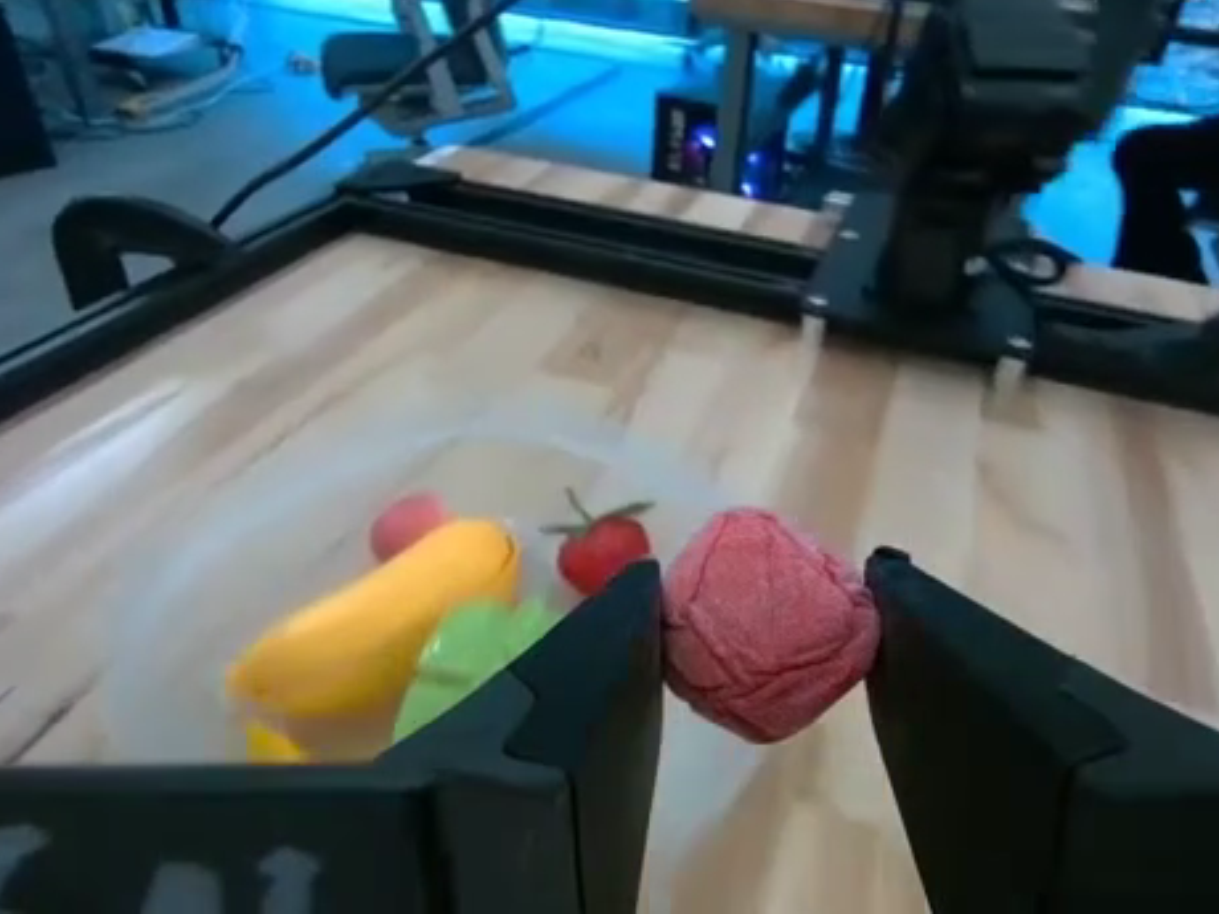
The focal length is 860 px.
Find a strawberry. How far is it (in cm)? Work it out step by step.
Position in the image: (608, 541)
Endpoints: (563, 541), (647, 556)
Apparent span = √((647 − 563)² + (556 − 541)²) = 85 px
Physical span ≈ 2.9 cm
Distance from the camera = focal length × physical span / apparent span = 860 × 2.9 / 85 = 29.3 cm
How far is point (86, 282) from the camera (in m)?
0.483
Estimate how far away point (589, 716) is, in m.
0.066
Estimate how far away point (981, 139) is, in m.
0.400
